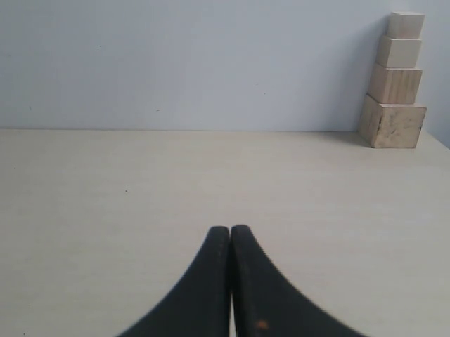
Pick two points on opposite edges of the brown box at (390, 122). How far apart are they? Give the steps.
True size ≈ 8.0 cm
Edges: (386, 147), (394, 105)
Size in the image = √((394 - 386)² + (147 - 105)²) = 43 px
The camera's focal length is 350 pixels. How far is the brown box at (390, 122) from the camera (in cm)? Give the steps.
Distance = focal length × true size / size in the image = 350 × 8.0 / 43 = 65.1 cm
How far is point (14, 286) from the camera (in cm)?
35.1
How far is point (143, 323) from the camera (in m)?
0.07
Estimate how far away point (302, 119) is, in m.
0.69
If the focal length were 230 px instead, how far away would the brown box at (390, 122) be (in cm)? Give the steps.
Distance = focal length × true size / size in the image = 230 × 8.0 / 43 = 42.8 cm
